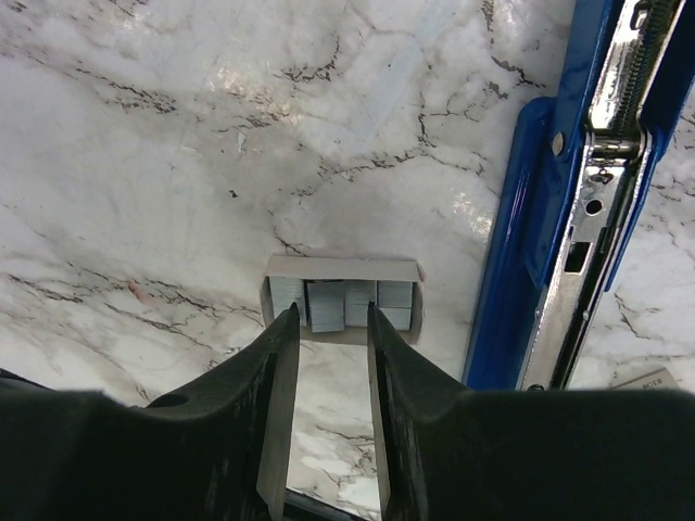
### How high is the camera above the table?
The camera is at 5.2 inches.

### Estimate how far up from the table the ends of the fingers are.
The tips are 0.7 inches up.

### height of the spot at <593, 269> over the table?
Its height is 1.0 inches.

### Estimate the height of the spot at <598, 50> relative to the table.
Its height is 0.9 inches.

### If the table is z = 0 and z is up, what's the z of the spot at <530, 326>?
Its height is 1.0 inches.

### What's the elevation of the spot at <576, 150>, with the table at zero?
Its height is 1.1 inches.

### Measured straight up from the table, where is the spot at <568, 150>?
Its height is 1.1 inches.

